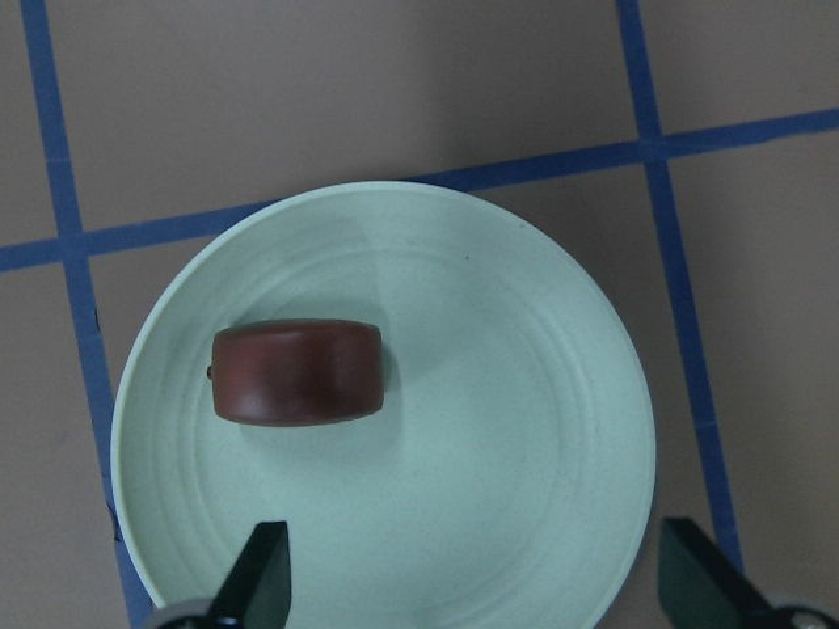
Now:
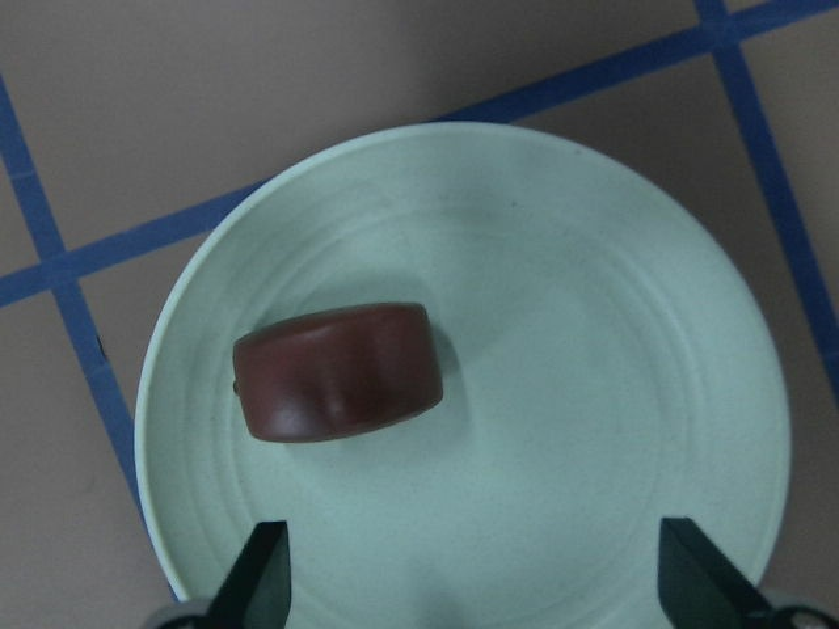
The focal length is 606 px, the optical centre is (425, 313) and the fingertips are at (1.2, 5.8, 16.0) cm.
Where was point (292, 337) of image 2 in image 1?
[266, 336]
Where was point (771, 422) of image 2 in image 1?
[641, 470]
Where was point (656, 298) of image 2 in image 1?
[568, 354]
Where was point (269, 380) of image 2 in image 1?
[241, 369]
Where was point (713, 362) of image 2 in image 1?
[606, 413]
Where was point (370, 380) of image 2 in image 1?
[324, 382]
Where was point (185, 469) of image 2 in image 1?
[151, 436]
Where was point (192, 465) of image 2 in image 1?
[158, 434]
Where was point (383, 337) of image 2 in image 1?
[341, 349]
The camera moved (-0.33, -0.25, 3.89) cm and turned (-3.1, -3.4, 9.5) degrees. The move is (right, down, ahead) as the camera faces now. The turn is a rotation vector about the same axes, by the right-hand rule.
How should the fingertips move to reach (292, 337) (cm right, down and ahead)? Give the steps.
In image 1: (266, 336)
Lens distortion: small
Without the rotation = (266, 336) rotated by (3.1, 3.4, -9.5) degrees = (307, 326)
Disparity in x = 307 − 292 = 15 px
Pixels from centre = 307 − 425 = -118 px
Depth = (focal length × move right − pixels from centre × move ahead) ÷ disparity = (606 × (-0.33) − (-118) × 3.89) ÷ 15 = (-199.98 − (-459.02)) ÷ 15 = 259.04 ÷ 15 = 17.3 cm
Right of the camera = (x − centre x) × depth ÷ focal length = (292 − 425) × 17.3 ÷ 606 = -3.8 cm
Down from the camera = (y − centre y) × depth ÷ focal length = (337 − 313) × 17.3 ÷ 606 = 0.7 cm
Offset = (right, down, depth) − fingertips = (-3.8, 0.7, 17.3) − (1.2, 5.8, 16.0) = (-5.0, -5.1, 1.3) cm
Between the fingers? no
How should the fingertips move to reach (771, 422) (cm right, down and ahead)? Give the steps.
In image 1: (641, 470)
Lens distortion: small
Without the rotation = (641, 470) rotated by (3.1, 3.4, -9.5) degrees = (700, 398)
Disparity in x = 700 − 771 = -71 px
Pixels from centre = 700 − 425 = 275 px
Depth = (focal length × move right − pixels from centre × move ahead) ÷ disparity = (606 × (-0.33) − 275 × 3.89) ÷ (-71) = (-199.98 − 1069.75) ÷ (-71) = -1269.73 ÷ (-71) = 17.9 cm
Right of the camera = (x − centre x) × depth ÷ focal length = (771 − 425) × 17.9 ÷ 606 = 10.2 cm
Down from the camera = (y − centre y) × depth ÷ focal length = (422 − 313) × 17.9 ÷ 606 = 3.2 cm
Offset = (right, down, depth) − fingertips = (10.2, 3.2, 17.9) − (1.2, 5.8, 16.0) = (9.0, -2.6, 1.9) cm
Between the fingers? no
